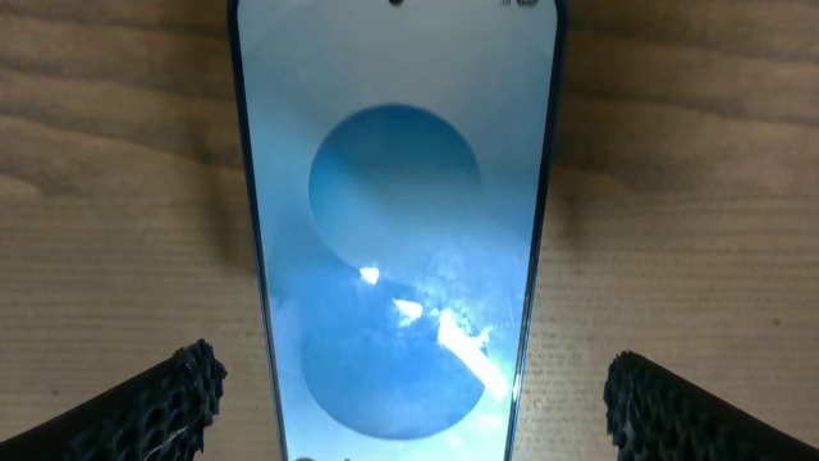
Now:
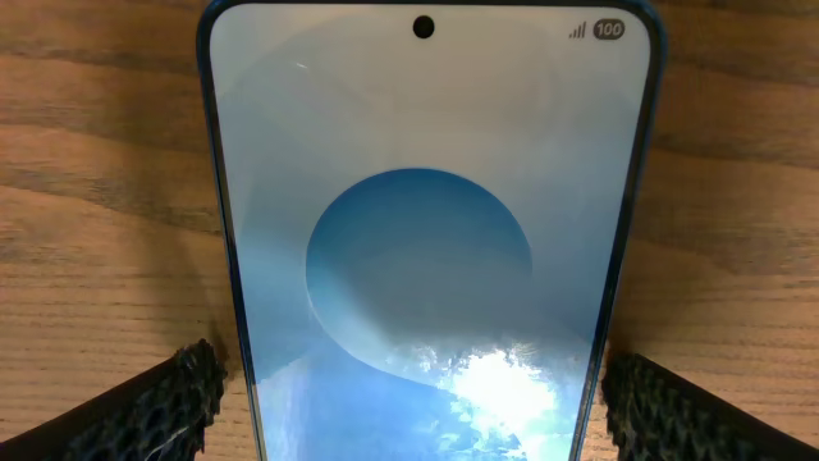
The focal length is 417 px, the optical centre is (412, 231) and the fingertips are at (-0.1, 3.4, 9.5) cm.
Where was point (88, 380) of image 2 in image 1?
[125, 301]
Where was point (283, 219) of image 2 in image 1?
[290, 150]
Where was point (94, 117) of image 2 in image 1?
[140, 71]
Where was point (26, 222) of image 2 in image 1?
[79, 161]
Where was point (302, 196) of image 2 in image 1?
[305, 128]
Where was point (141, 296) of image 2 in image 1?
[172, 223]
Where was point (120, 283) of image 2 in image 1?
[155, 212]
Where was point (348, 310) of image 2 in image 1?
[343, 223]
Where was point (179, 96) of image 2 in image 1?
[211, 55]
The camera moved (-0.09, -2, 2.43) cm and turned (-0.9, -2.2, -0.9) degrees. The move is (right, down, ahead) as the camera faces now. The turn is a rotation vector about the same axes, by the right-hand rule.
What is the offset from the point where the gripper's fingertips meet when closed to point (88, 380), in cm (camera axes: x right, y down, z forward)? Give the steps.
In image 1: (125, 301)
Lens distortion: small
With the camera's turn undone = (125, 301) rotated by (0.9, 2.2, 0.9) degrees = (148, 288)
Disparity in y = 288 − 380 = -92 px
Pixels from centre = 288 − 231 = 57 px
Depth = (focal length × move down − pixels from centre × move ahead) ÷ disparity = (417 × (-2) − 57 × 2.43) ÷ (-92) = (-834 − 138.51) ÷ (-92) = -972.51 ÷ (-92) = 10.6 cm
Right of the camera = (x − centre x) × depth ÷ focal length = (88 − 412) × 10.6 ÷ 417 = -8.2 cm
Down from the camera = (y − centre y) × depth ÷ focal length = (380 − 231) × 10.6 ÷ 417 = 3.8 cm
From the fingertips = (right, down, depth) − fingertips = (-8.2, 3.8, 10.6) − (-0.1, 3.4, 9.5) = (-8.1, 0.4, 1.1) cm
Between the fingers? no
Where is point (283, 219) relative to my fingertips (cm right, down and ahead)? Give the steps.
In image 1: (290, 150)
Lens distortion: small
With the camera's turn undone = (290, 150) rotated by (0.9, 2.2, 0.9) degrees = (308, 142)
Disparity in y = 142 − 219 = -77 px
Pixels from centre = 142 − 231 = -89 px
Depth = (focal length × move down − pixels from centre × move ahead) ÷ disparity = (417 × (-2) − (-89) × 2.43) ÷ (-77) = (-834 − (-216.27)) ÷ (-77) = -617.73 ÷ (-77) = 8.0 cm
Right of the camera = (x − centre x) × depth ÷ focal length = (283 − 412) × 8.0 ÷ 417 = -2.5 cm
Down from the camera = (y − centre y) × depth ÷ focal length = (219 − 231) × 8.0 ÷ 417 = -0.2 cm
From the fingertips = (right, down, depth) − fingertips = (-2.5, -0.2, 8.0) − (-0.1, 3.4, 9.5) = (-2.4, -3.6, -1.5) cm
Between the fingers? no
